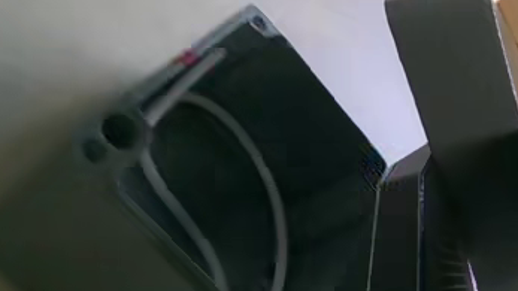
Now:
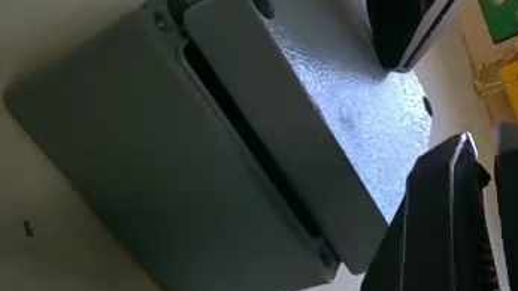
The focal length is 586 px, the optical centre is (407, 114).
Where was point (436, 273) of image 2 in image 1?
on the gripper
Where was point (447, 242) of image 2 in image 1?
on the gripper
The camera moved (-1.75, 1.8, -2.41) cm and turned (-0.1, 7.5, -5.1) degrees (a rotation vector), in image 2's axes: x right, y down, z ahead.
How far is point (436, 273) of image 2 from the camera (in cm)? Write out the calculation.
In image 1: it moves with the camera, so can't triangulate
Estimated depth ≈ 6.7 cm
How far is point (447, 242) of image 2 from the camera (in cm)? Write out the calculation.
In image 1: it moves with the camera, so can't triangulate
Estimated depth ≈ 7.1 cm
